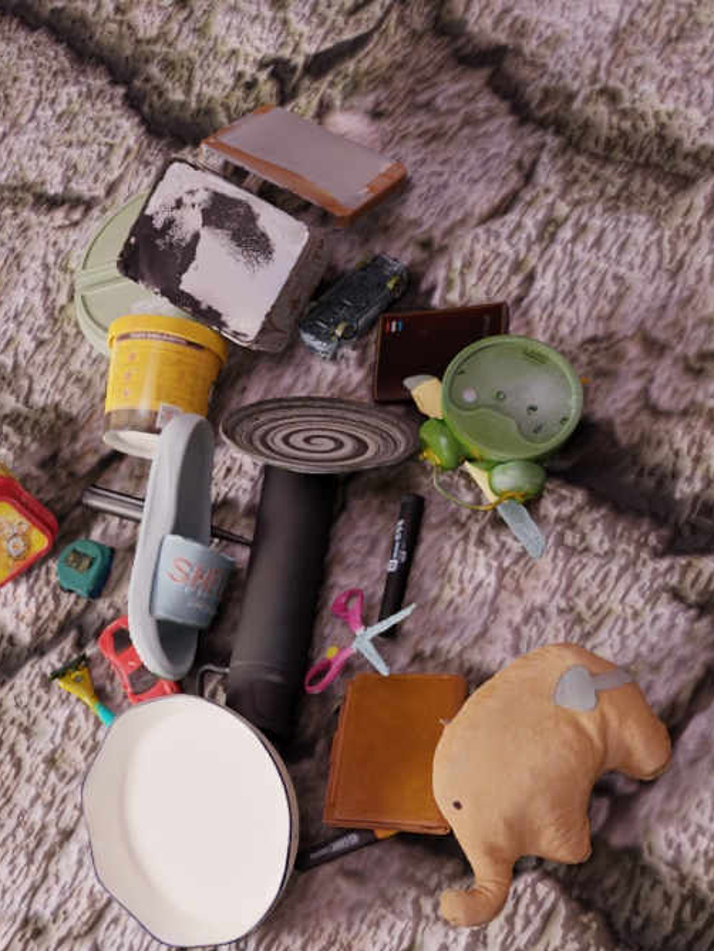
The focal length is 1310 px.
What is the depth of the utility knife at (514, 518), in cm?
113.2
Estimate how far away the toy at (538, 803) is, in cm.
97.7
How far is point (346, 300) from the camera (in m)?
1.234
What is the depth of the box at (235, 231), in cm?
127.3
